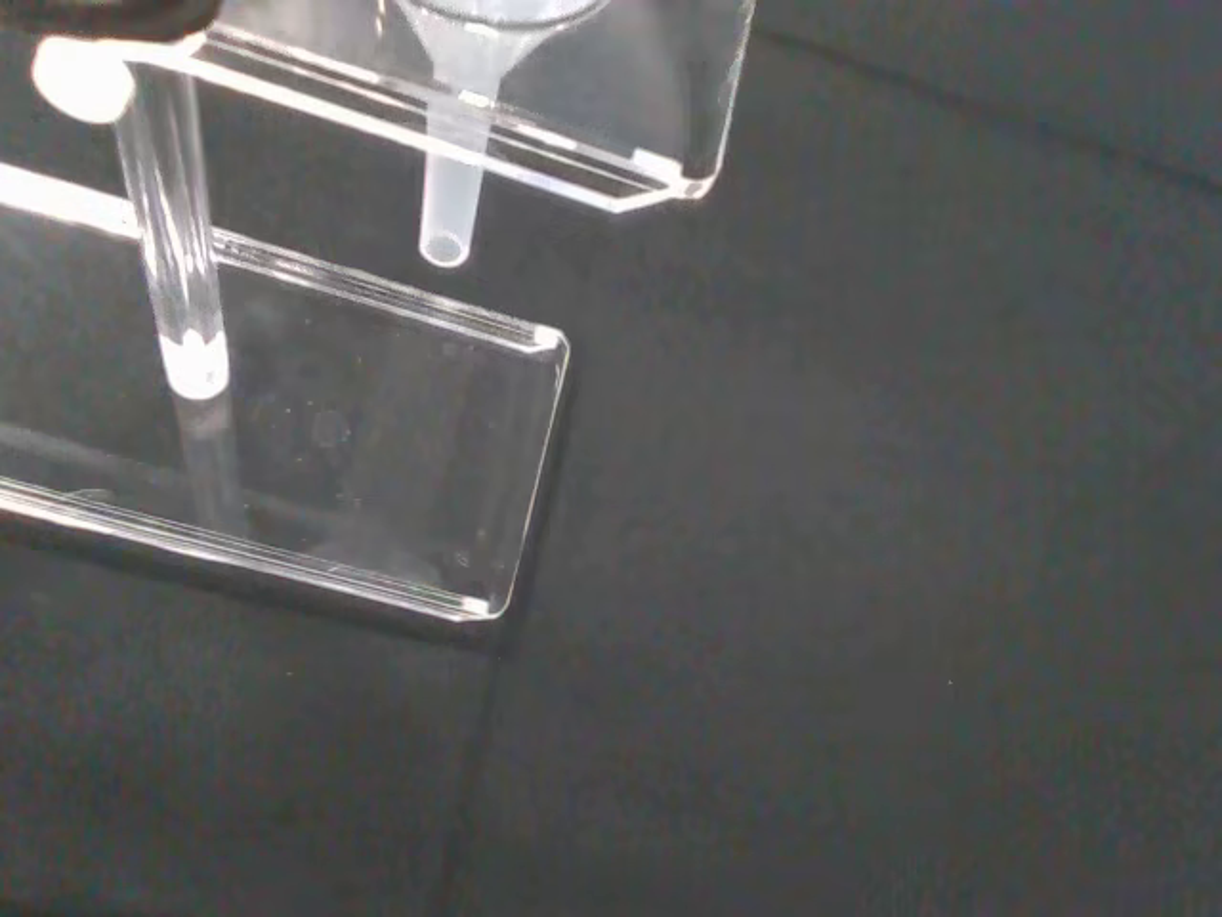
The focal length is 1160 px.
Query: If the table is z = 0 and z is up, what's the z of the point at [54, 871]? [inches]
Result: About 0.0 inches
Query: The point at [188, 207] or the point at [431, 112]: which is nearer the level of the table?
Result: The point at [188, 207]
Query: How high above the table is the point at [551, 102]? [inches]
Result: About 7.4 inches
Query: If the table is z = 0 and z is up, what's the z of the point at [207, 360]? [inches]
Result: About 0.8 inches
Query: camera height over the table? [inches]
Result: About 12.6 inches
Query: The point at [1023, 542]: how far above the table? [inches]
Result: About 0.0 inches
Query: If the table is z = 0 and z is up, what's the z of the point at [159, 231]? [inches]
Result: About 3.3 inches
